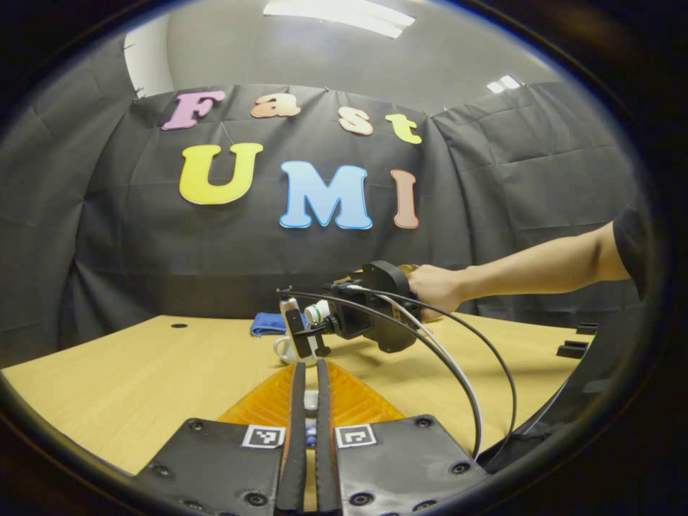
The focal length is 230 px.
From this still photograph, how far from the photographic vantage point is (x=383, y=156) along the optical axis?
104.2 centimetres

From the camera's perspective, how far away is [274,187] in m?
0.845

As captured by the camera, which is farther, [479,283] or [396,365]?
[396,365]

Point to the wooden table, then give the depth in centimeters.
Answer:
(133, 380), 20.1 centimeters

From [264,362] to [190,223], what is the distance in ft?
2.152

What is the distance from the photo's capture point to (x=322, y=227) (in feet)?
2.898

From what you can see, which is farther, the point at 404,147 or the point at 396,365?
the point at 404,147

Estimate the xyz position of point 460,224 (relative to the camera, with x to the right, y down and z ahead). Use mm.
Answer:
(599, -193, 1052)

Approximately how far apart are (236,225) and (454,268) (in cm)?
99.9

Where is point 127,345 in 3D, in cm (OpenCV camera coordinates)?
(-51.2, 24.1, 32.4)

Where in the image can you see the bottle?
(317, 312)

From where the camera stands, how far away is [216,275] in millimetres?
737

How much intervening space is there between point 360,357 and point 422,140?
1.335 meters

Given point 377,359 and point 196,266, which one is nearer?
point 377,359

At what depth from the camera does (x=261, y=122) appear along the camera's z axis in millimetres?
878

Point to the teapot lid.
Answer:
(311,401)

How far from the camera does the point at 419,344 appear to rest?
1.734ft

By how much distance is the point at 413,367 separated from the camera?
15.71 inches

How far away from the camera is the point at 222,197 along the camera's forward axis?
767 mm

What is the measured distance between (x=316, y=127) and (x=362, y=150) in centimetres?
26.2
